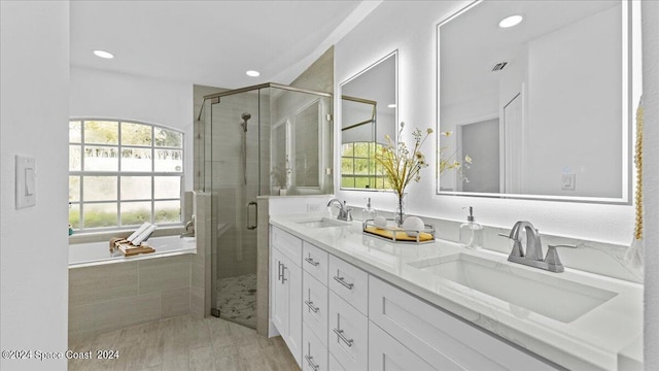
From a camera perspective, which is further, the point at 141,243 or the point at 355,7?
the point at 141,243

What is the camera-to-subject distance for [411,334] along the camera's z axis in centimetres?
81

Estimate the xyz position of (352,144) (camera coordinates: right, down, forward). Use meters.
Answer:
(0.19, -0.34, 2.30)

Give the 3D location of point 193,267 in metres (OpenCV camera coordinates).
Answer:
(-1.28, 0.77, 2.62)

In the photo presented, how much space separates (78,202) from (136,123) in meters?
1.13

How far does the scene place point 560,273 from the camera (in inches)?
34.9

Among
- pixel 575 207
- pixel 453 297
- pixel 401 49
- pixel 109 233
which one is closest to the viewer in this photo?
pixel 453 297

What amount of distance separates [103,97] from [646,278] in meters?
4.34

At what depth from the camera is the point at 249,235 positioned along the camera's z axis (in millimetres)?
2484

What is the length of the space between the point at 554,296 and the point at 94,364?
2.61 m

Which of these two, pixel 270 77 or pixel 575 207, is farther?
pixel 270 77

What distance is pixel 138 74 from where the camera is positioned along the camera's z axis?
11.0 ft

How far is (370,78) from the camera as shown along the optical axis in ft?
7.00

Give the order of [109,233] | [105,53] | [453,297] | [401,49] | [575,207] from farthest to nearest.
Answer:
[109,233]
[105,53]
[401,49]
[575,207]
[453,297]

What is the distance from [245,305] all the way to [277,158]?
4.42ft

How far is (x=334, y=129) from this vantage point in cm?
258

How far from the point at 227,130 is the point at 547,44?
2.54 m

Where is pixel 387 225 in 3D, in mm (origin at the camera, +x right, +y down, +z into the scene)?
(343, 234, 1645)

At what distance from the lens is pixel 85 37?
2.46 m

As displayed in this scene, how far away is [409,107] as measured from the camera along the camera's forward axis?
1751 mm

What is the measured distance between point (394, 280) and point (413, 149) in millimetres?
1030

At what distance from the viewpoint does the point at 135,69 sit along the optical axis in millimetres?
3191
